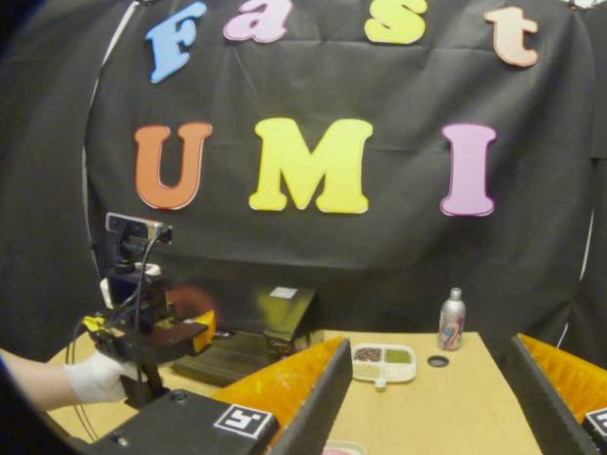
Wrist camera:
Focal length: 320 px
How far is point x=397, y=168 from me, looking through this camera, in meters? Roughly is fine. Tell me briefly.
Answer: From the lens, point x=397, y=168 is about 0.86 m away.
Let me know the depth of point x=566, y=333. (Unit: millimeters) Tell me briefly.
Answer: In this image, the depth of point x=566, y=333 is roughly 783 mm.
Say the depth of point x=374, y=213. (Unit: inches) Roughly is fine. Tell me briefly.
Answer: In this image, the depth of point x=374, y=213 is roughly 35 in.
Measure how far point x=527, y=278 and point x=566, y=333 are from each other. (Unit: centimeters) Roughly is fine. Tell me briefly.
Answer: The 3D distance between point x=527, y=278 and point x=566, y=333 comes to 35 cm.
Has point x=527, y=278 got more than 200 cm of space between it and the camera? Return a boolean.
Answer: false
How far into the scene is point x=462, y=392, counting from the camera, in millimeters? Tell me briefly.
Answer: Point x=462, y=392 is at a depth of 523 mm.
